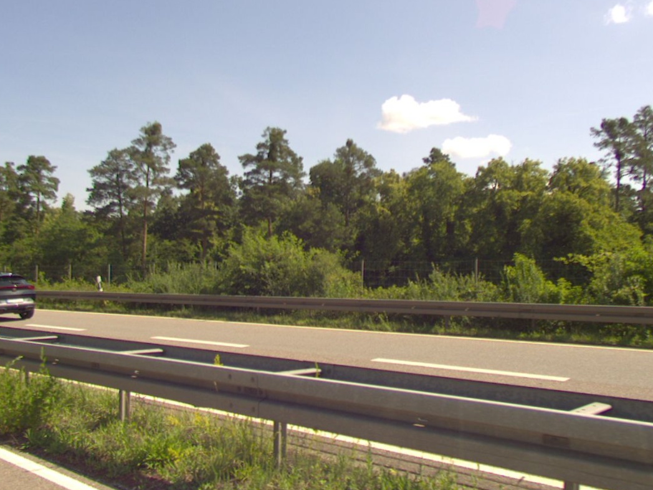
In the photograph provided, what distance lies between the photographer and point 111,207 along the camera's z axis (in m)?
73.2

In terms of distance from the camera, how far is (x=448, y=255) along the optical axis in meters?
59.9

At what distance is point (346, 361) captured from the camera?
977cm

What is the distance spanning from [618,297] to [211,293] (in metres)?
12.0

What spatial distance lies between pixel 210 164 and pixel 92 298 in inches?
1918

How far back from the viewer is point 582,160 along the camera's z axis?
189 ft

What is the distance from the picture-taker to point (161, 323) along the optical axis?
17.6 m

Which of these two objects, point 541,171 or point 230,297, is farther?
point 541,171

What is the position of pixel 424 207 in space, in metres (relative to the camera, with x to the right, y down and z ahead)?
(9.22, -3.47, 60.01)

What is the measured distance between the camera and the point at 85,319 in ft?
64.4

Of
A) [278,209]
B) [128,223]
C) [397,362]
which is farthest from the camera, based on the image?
[128,223]

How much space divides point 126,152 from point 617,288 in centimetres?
6823

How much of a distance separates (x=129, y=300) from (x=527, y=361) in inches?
608

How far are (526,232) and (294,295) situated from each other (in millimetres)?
41887

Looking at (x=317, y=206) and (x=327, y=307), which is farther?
(x=317, y=206)

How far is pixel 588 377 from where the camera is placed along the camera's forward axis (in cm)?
785

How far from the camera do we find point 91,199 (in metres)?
73.4

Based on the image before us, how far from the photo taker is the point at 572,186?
56943 mm

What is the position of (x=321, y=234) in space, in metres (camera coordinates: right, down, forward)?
(-0.54, -1.02, 62.92)

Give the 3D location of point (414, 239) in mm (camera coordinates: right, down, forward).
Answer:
(8960, -571, 64708)

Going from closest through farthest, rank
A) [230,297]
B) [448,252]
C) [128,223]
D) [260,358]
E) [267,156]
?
[260,358] → [230,297] → [448,252] → [267,156] → [128,223]

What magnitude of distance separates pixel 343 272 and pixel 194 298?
4.88m

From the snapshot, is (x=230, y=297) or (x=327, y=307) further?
(x=230, y=297)
